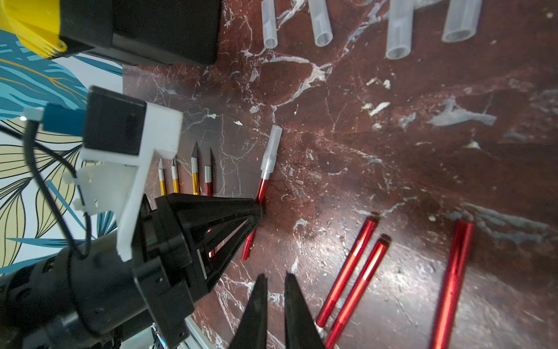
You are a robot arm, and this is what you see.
Q1. Say whether point (44, 229) sits closer to the lens than point (137, 123) does. Return a boolean.
A1. false

Q2. Can the camera see the capped red knife right now? Return a boolean.
A2. true

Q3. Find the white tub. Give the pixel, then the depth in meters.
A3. I can't answer that: there isn't a white tub in the photo.

Q4. In this image, is point (490, 117) over 0.2 m away from the camera? Return a boolean.
A4. false

